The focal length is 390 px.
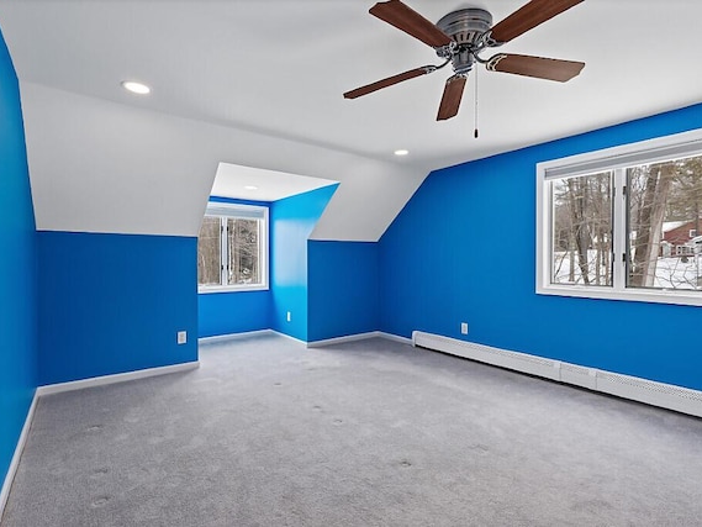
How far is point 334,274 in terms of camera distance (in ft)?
17.6

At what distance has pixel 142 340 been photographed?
3866 millimetres

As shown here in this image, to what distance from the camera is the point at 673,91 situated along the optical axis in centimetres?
264

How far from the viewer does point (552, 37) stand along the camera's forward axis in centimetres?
200

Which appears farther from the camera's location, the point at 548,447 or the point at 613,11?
the point at 548,447

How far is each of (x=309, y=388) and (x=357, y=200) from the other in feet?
7.97

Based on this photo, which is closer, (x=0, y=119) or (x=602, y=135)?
(x=0, y=119)

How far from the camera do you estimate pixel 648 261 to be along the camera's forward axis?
10.7ft

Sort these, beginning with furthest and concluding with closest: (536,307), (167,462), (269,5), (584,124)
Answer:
(536,307)
(584,124)
(167,462)
(269,5)

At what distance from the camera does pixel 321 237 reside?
17.1 ft

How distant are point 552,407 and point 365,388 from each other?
1523 millimetres

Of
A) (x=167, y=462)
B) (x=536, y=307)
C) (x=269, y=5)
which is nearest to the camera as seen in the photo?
(x=269, y=5)

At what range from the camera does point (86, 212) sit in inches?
136

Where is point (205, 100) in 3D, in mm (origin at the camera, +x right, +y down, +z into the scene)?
(-1033, -1155, 2760)

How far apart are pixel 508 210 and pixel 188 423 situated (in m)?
3.55

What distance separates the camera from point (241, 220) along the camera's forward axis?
587 centimetres

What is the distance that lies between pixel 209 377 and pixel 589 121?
4.13 meters

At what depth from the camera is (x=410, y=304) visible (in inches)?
208

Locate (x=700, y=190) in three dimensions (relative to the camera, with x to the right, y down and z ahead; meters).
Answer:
(2.68, -0.56, 2.98)

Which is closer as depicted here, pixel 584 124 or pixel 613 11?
pixel 613 11

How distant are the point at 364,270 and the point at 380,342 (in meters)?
1.05

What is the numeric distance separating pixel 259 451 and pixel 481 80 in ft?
8.89

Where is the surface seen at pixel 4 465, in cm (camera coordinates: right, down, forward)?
(-170, 99, 191)
